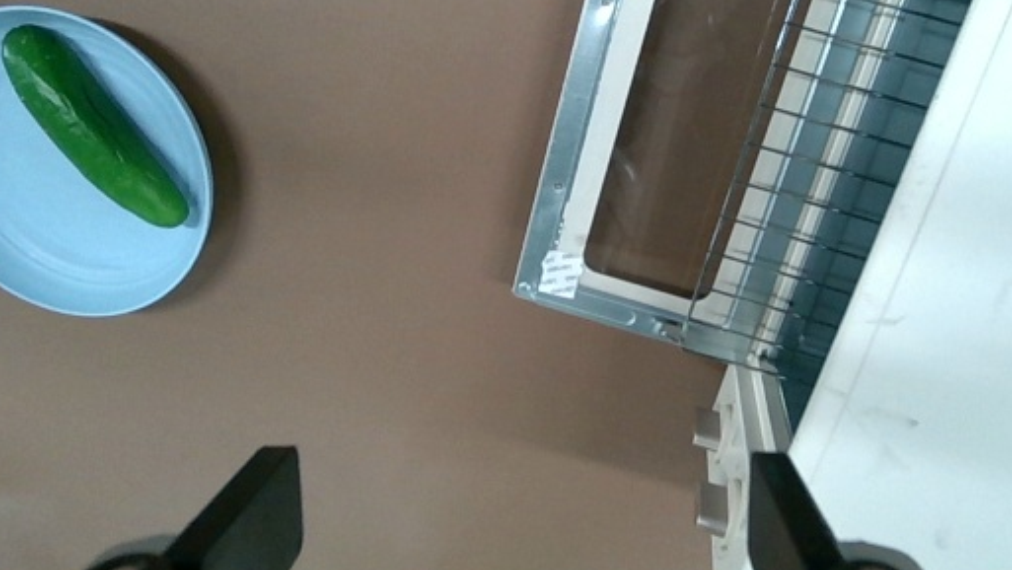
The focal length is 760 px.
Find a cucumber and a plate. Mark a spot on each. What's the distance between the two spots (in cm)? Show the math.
Cucumber: at (58, 89), depth ≈ 49.6 cm
Plate: at (28, 219), depth ≈ 56.4 cm
Offset across the image ≈ 11.3 cm
Depth offset = 56.4 − 49.6 = 6.8 cm
Straight-line distance = √(offset across the image² + depth offset²) = √(11.3² + 6.8²) = 13.2 cm
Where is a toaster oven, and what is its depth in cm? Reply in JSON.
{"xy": [874, 160], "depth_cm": 44.5}
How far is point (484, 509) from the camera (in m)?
0.61
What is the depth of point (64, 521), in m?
0.66
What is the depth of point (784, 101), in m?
0.46
